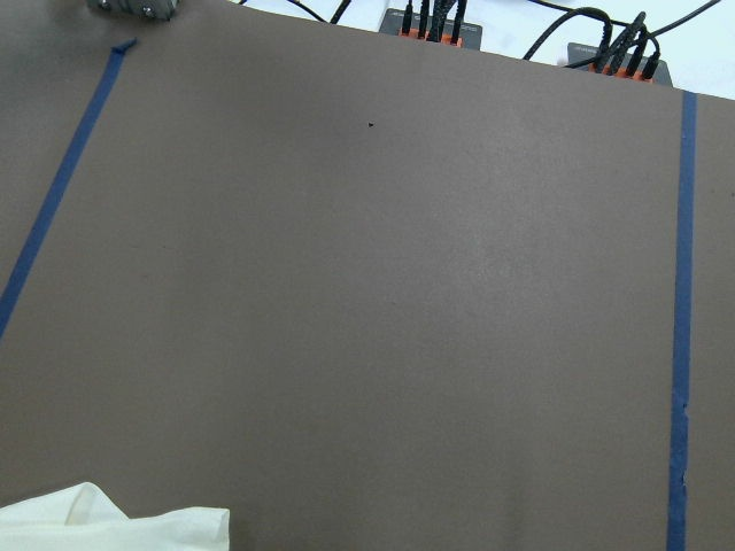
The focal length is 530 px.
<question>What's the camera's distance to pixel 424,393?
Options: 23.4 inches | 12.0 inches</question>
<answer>12.0 inches</answer>
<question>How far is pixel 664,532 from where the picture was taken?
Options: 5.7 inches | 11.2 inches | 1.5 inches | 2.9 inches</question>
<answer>11.2 inches</answer>
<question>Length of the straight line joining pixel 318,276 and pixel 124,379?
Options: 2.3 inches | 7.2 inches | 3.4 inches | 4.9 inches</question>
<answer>4.9 inches</answer>
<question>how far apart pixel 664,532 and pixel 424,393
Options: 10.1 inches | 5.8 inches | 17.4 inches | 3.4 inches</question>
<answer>5.8 inches</answer>
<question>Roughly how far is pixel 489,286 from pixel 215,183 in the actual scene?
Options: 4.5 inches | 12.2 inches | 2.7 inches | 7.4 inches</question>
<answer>7.4 inches</answer>
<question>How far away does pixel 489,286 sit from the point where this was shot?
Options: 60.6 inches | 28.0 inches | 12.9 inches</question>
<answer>12.9 inches</answer>
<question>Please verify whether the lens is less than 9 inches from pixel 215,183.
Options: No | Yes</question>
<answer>No</answer>
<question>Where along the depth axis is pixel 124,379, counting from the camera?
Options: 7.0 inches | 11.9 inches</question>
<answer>11.9 inches</answer>
